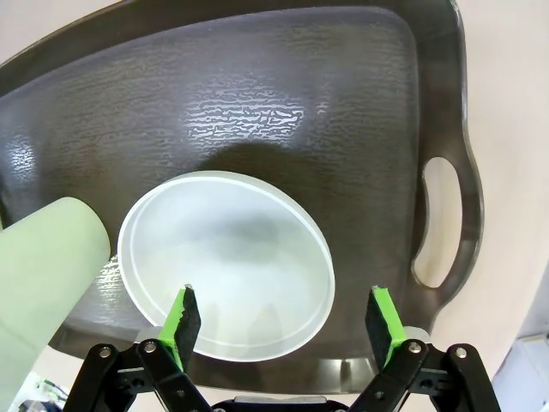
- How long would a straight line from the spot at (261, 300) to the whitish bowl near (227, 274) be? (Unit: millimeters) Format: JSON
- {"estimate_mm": 27}
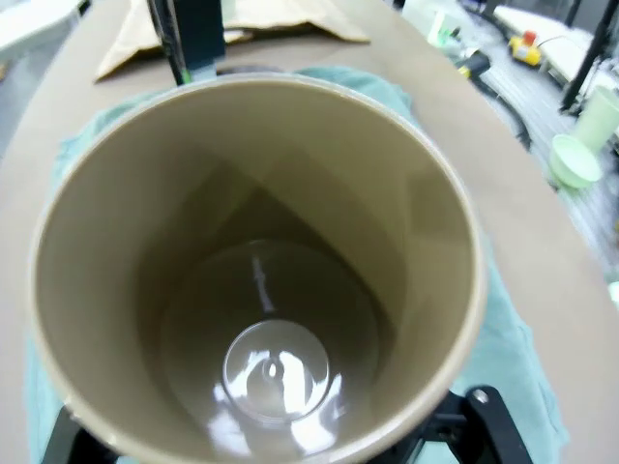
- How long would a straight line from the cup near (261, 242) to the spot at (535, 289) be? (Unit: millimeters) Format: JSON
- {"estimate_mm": 224}
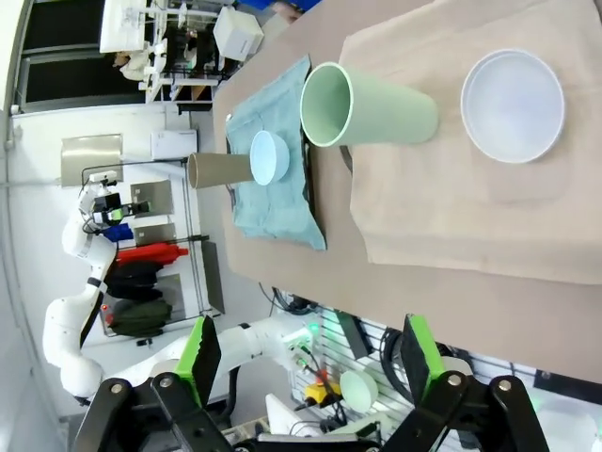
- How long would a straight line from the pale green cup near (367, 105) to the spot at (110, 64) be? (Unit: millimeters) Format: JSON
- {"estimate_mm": 4543}
